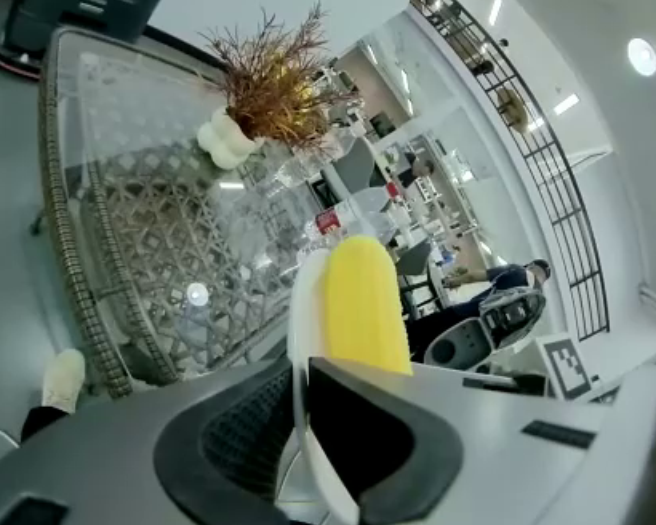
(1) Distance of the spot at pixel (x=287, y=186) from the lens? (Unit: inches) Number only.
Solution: 22
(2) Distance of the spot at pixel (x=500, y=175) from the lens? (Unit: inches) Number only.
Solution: 145
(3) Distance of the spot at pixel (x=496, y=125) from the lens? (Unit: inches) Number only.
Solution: 136
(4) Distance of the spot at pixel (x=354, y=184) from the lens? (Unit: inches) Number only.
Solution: 62
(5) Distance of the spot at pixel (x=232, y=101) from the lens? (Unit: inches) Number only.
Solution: 12
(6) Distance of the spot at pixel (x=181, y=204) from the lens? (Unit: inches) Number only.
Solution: 12
